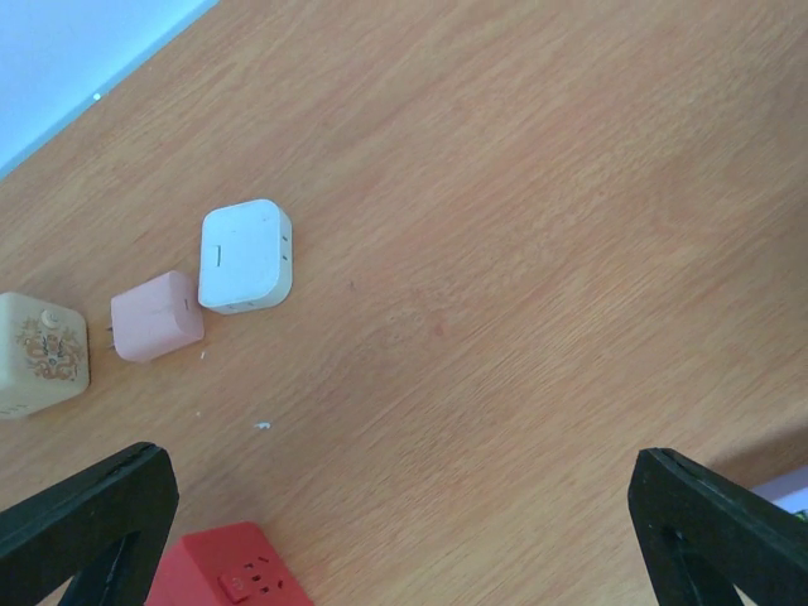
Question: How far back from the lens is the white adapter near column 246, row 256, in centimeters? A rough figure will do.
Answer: 29 cm

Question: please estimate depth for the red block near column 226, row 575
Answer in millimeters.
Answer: 204 mm

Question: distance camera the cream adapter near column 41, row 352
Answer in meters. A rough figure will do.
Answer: 0.28 m

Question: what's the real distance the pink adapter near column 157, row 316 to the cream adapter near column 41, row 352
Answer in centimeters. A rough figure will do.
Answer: 7 cm

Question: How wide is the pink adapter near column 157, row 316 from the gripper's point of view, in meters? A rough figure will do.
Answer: 0.05 m

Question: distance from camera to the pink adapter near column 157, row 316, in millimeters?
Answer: 279 mm

